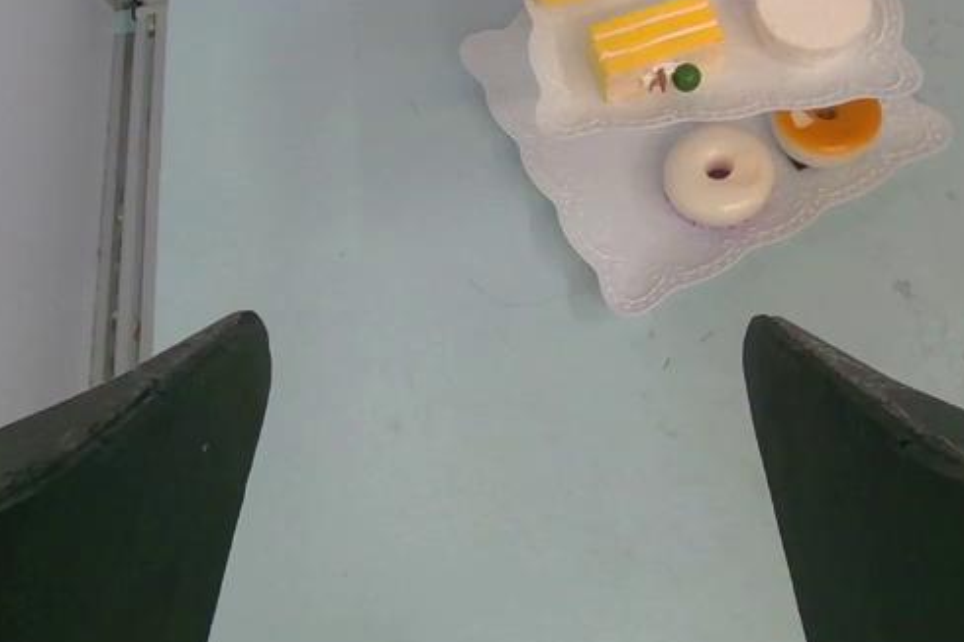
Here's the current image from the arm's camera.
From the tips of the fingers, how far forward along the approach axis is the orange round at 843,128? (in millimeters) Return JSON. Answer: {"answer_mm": 303}
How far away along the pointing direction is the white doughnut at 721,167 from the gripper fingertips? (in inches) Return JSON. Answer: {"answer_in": 11.5}
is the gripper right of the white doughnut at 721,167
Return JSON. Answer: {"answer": false}
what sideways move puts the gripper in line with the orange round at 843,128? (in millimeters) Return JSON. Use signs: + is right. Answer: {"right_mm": 211}
